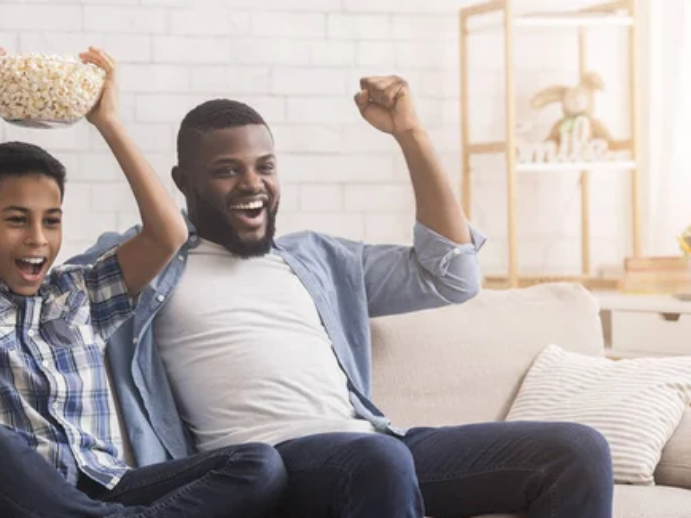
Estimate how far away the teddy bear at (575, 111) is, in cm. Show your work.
Opposite edges: (531, 98), (612, 141)
Actual size ≈ 28.8 cm
Size in the image = √((612 - 531)² + (141 - 98)²) = 92 px
Focal length ≈ 1390 px
Distance = focal length · actual size / size in the image = 1390 · 28.8 / 92 = 435.1 cm
